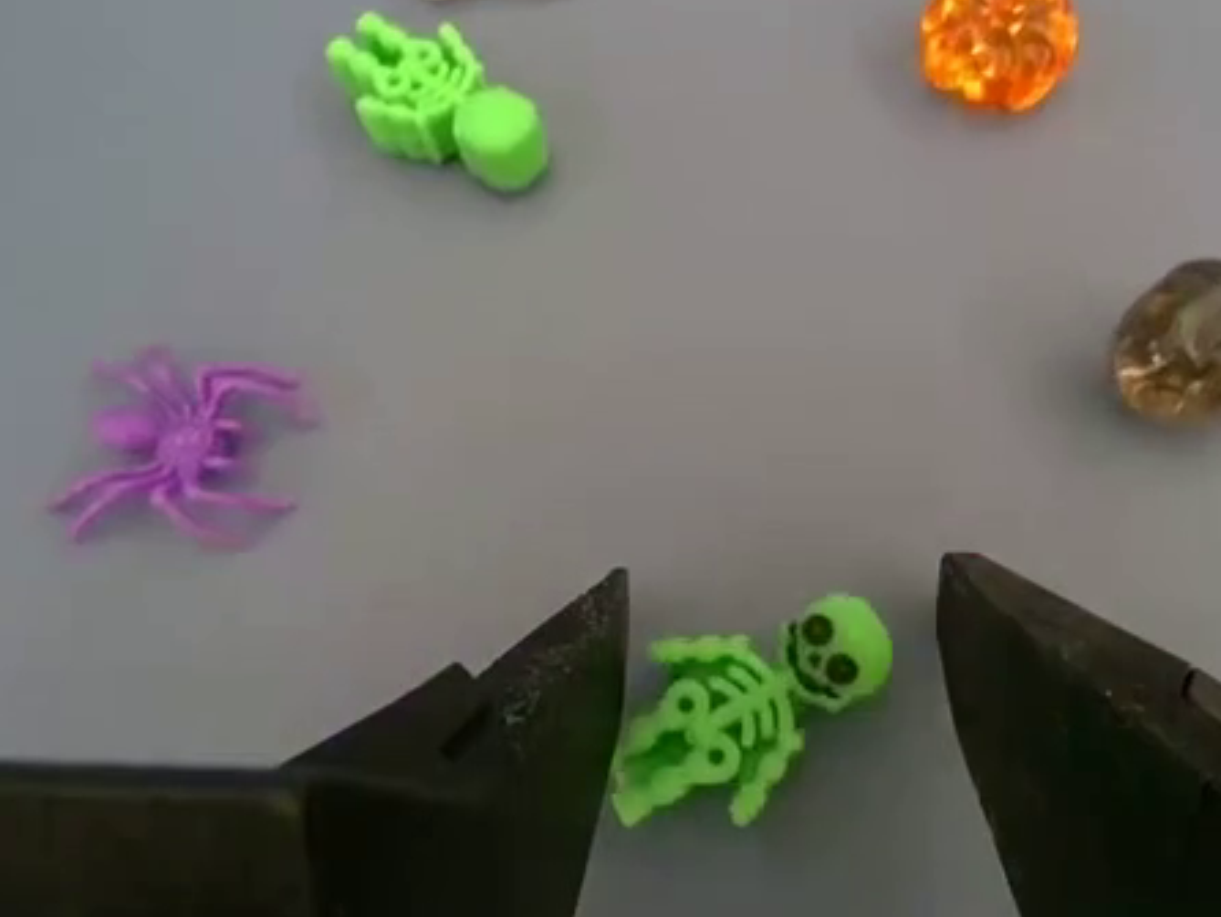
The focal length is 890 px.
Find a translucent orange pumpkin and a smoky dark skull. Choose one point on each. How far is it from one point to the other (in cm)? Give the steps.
Translucent orange pumpkin: at (1000, 39), depth: about 11.9 cm
Smoky dark skull: at (1208, 343), depth: about 10.5 cm
Difference across the image: about 4.7 cm
Depth difference = 11.9 - 10.5 = 1.4 cm
Total distance = sqrt(difference across the image^2 + depth difference^2) = sqrt(4.7^2 + 1.4^2) = 4.9 cm
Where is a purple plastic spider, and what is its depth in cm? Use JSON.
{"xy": [182, 444], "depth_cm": 10.4}
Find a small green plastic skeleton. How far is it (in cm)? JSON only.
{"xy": [751, 707], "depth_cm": 9.3}
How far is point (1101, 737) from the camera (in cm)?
6.8
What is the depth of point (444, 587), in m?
0.100
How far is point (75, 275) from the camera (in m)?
0.110
